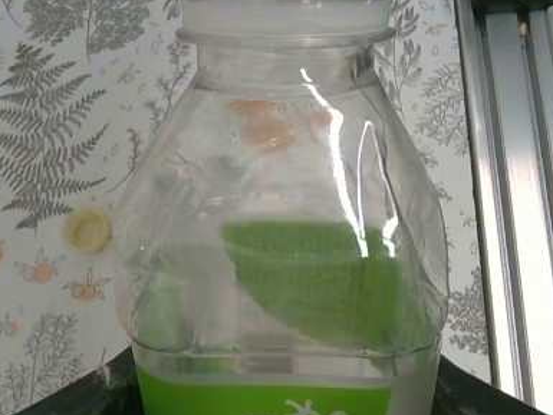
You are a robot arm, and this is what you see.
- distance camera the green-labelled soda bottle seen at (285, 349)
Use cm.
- 8.0 centimetres
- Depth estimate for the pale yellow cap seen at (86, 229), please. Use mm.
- 390 millimetres
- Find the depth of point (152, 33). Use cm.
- 44.4 centimetres
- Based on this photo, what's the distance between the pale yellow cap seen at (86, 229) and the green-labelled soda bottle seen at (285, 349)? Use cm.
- 33.7 centimetres
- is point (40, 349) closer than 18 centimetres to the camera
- No
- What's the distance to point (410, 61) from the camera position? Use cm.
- 40.8 centimetres
